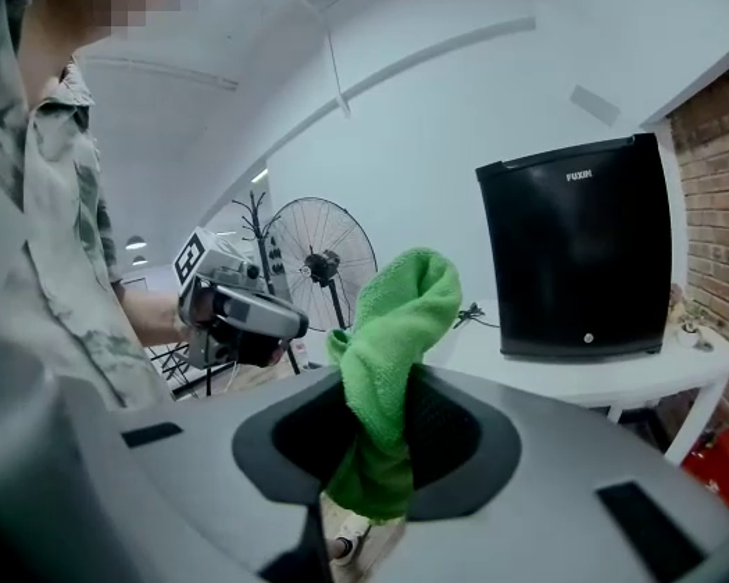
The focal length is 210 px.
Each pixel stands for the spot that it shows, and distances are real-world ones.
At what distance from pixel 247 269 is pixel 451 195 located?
1.023 metres

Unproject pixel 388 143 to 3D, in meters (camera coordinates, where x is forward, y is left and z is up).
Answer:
(1.041, -0.129, 0.863)

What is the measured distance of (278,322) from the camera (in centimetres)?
18.3

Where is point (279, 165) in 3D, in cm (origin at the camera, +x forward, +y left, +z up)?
(165.0, 79.5, 112.7)

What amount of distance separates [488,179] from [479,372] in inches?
17.89

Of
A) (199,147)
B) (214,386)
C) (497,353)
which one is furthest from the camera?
(199,147)

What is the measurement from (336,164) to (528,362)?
1496 millimetres

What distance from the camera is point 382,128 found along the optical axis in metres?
1.026

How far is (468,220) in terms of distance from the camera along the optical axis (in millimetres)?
928

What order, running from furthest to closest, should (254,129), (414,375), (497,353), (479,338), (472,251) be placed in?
(254,129) → (472,251) → (479,338) → (497,353) → (414,375)

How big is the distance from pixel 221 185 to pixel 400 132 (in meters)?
2.642

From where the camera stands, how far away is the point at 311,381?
0.281ft

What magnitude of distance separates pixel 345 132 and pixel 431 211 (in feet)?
2.715

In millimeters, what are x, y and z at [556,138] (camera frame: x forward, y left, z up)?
(563, -852, 663)

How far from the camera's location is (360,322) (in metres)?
0.111

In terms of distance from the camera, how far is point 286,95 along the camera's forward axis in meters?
1.334

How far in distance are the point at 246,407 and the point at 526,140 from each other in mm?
1204

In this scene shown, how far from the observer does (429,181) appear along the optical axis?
3.207 feet

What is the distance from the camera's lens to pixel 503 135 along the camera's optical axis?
0.697 m

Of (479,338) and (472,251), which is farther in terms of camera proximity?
(472,251)

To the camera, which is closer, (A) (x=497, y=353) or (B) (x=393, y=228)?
(A) (x=497, y=353)

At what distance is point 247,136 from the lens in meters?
1.784

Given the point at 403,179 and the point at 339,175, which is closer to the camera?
the point at 403,179
